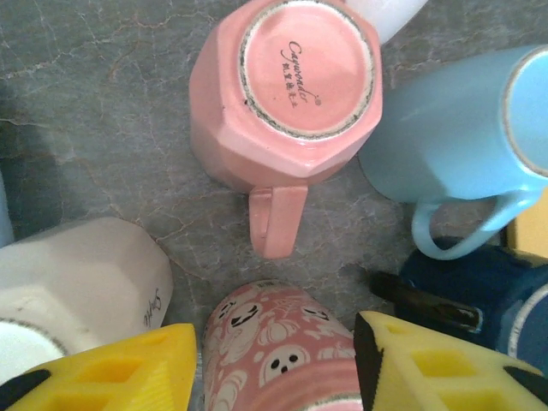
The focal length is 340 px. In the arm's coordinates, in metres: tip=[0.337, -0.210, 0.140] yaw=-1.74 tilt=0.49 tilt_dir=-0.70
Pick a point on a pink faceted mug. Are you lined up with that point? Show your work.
Pink faceted mug: pixel (287, 103)
Going straight down, the gripper lands at: (224, 254)
Gap right in the picture ≈ 0.010 m
Gap up in the picture ≈ 0.069 m
Picture right, in the arm's axes = (cos(yaw), sin(yaw)) = (cos(-1.74), sin(-1.74)) = (-0.168, -0.986)
Picture up, in the arm's axes = (-sin(yaw), cos(yaw)) = (0.986, -0.168)
Move = gap right * picture right + gap up * picture up = 0.010 * (-0.168, -0.986) + 0.069 * (0.986, -0.168) = (0.066, -0.021) m
Target = tip + move = (0.337, -0.210) + (0.066, -0.021) = (0.403, -0.231) m
Length of the move = sqrt(0.066^2 + (-0.021)^2) = 0.069 m
Lined up (within 0.02 m)? 0.069 >= 0.02, so no
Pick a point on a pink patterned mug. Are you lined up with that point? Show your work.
Pink patterned mug: pixel (257, 338)
Going straight down, the gripper lands at: (224, 254)
Gap right in the picture ≈ 0.006 m
Gap up in the picture ≈ -0.024 m
Picture right, in the arm's axes = (cos(yaw), sin(yaw)) = (cos(-1.74), sin(-1.74)) = (-0.168, -0.986)
Picture up, in the arm's axes = (-sin(yaw), cos(yaw)) = (0.986, -0.168)
Move = gap right * picture right + gap up * picture up = 0.006 * (-0.168, -0.986) + (-0.024) * (0.986, -0.168) = (-0.025, -0.002) m
Target = tip + move = (0.337, -0.210) + (-0.025, -0.002) = (0.312, -0.212) m
Length of the move = sqrt((-0.025)^2 + (-0.002)^2) = 0.025 m
Lined up (within 0.02 m)? 0.025 >= 0.02, so no
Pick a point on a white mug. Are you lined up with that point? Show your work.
White mug: pixel (77, 282)
Going straight down, the gripper lands at: (224, 254)
Gap right in the picture ≈ -0.059 m
Gap up in the picture ≈ 0.010 m (measured parallel to the ground, though from here the point appears below the landing spot)
Picture right, in the arm's axes = (cos(yaw), sin(yaw)) = (cos(-1.74), sin(-1.74)) = (-0.168, -0.986)
Picture up, in the arm's axes = (-sin(yaw), cos(yaw)) = (0.986, -0.168)
Move = gap right * picture right + gap up * picture up = -0.059 * (-0.168, -0.986) + 0.010 * (0.986, -0.168) = (0.020, 0.056) m
Target = tip + move = (0.337, -0.210) + (0.020, 0.056) = (0.357, -0.154) m
Length of the move = sqrt(0.020^2 + 0.056^2) = 0.059 m
Lined up (within 0.02 m)? 0.059 >= 0.02, so no
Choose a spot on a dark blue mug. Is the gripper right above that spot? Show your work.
Dark blue mug: pixel (479, 291)
Going straight down, the gripper lands at: (224, 254)
Gap right in the picture ≈ 0.132 m
Gap up in the picture ≈ -0.016 m
Picture right, in the arm's axes = (cos(yaw), sin(yaw)) = (cos(-1.74), sin(-1.74)) = (-0.168, -0.986)
Picture up, in the arm's axes = (-sin(yaw), cos(yaw)) = (0.986, -0.168)
Move = gap right * picture right + gap up * picture up = 0.132 * (-0.168, -0.986) + (-0.016) * (0.986, -0.168) = (-0.038, -0.127) m
Target = tip + move = (0.337, -0.210) + (-0.038, -0.127) = (0.299, -0.337) m
Length of the move = sqrt((-0.038)^2 + (-0.127)^2) = 0.133 m
Lined up (within 0.02 m)? 0.133 >= 0.02, so no
